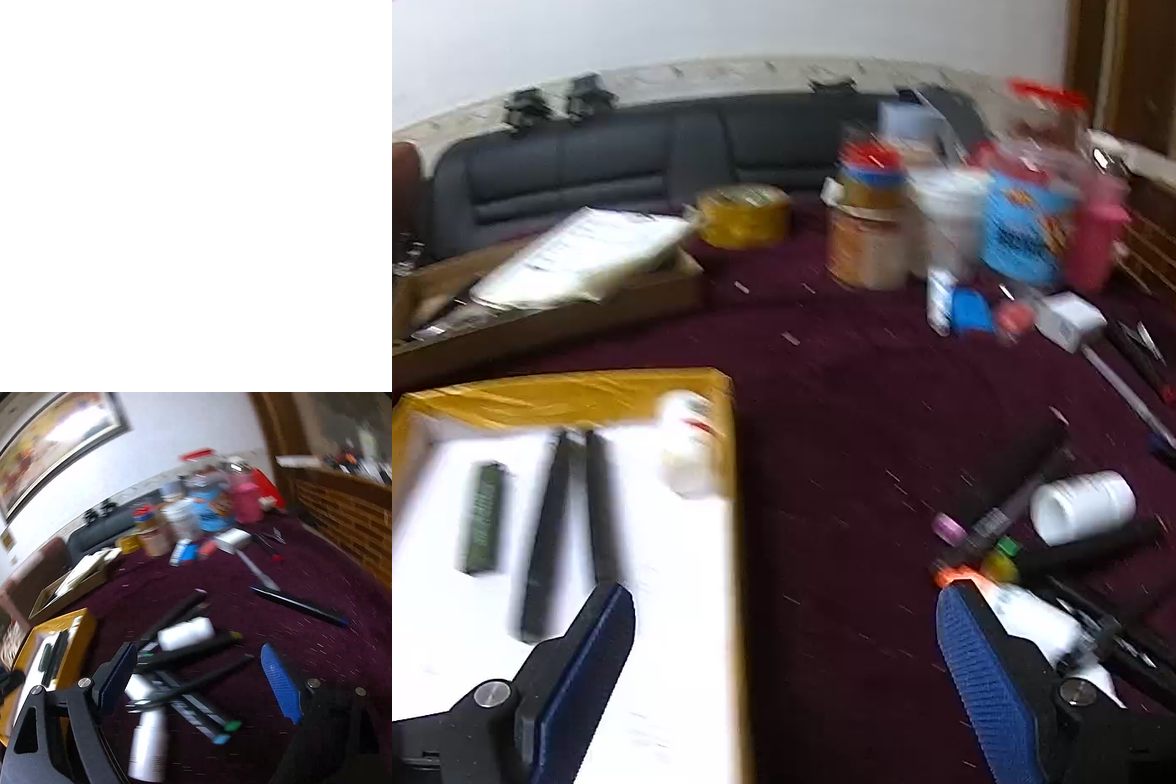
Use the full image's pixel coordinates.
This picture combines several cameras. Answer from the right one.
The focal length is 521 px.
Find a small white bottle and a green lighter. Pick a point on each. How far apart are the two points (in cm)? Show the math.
Small white bottle: at (684, 443), depth ≈ 27.8 cm
Green lighter: at (482, 515), depth ≈ 25.7 cm
Gap across the image ≈ 12.3 cm
Depth gap = 27.8 - 25.7 = 2.1 cm
Distance = sqrt(gap across the image^2 + depth gap^2) = sqrt(12.3^2 + 2.1^2) = 12.5 cm
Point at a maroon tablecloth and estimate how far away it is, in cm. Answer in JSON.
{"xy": [879, 406], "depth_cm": 35.6}
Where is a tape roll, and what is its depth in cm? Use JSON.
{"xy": [744, 216], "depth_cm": 55.0}
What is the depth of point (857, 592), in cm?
24.9
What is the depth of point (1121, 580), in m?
0.246
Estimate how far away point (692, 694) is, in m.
0.205
